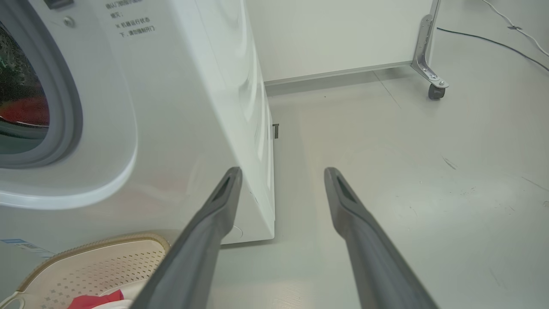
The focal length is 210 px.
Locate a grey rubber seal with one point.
71,107
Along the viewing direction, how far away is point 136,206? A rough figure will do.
31cm.
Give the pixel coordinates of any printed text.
128,19
